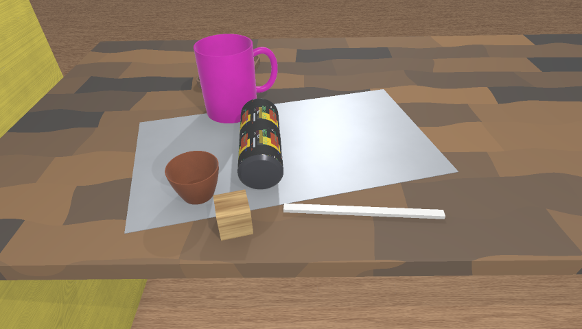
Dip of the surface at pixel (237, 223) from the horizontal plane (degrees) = 90
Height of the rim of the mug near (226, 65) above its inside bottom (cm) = 9.7
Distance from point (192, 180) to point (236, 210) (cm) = 10.4
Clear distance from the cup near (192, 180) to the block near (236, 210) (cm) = 1.8
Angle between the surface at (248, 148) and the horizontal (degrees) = 27
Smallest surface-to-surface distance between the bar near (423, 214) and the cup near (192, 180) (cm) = 8.1
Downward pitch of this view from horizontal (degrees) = 40
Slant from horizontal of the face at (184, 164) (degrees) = 78
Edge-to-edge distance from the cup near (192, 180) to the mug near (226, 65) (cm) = 12.0
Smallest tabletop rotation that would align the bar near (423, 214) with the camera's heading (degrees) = 85
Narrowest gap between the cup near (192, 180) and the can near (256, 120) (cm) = 2.1
